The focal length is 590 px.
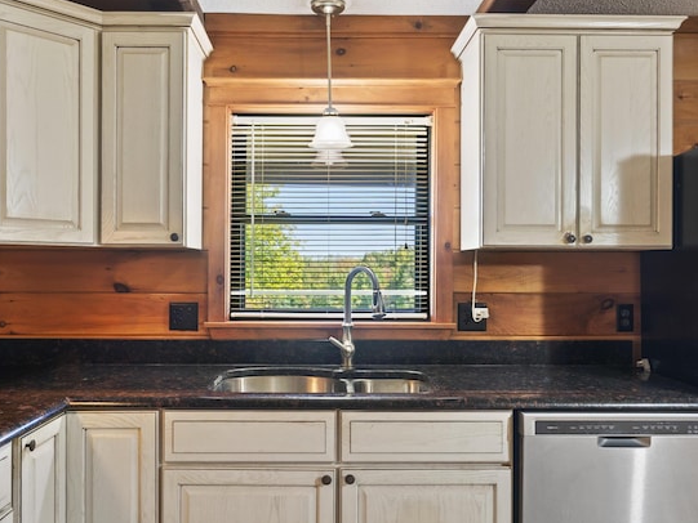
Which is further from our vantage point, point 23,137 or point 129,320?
point 129,320

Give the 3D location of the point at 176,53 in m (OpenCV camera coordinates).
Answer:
(-0.63, -0.76, 2.11)

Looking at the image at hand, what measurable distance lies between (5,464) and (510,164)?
185 cm

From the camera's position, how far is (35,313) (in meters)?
2.39

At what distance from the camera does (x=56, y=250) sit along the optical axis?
2.38 meters

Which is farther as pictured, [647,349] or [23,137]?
[647,349]

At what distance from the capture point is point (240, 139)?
2.50m

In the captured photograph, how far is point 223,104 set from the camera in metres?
2.43

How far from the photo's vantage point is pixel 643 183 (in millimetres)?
2177

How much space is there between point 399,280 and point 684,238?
1076mm

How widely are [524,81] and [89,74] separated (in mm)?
1566

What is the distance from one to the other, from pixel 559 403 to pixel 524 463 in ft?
0.71

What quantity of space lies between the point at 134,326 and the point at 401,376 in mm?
1123

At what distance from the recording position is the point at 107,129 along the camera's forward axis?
2.08 meters

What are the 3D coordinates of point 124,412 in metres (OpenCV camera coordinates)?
(-0.71, 0.48, 1.84)

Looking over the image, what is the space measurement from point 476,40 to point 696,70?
1.03 m

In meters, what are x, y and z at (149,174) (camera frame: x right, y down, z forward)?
(-0.72, -0.32, 2.10)

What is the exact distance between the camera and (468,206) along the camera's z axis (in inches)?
91.4

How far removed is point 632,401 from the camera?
6.16 feet

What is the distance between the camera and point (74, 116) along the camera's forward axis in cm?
203
